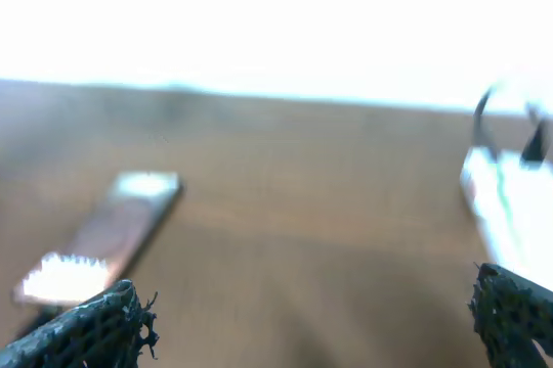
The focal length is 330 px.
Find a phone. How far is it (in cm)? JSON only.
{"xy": [73, 274], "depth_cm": 26.2}
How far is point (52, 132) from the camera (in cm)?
47.1
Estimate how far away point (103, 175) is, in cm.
38.4
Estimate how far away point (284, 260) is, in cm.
28.1
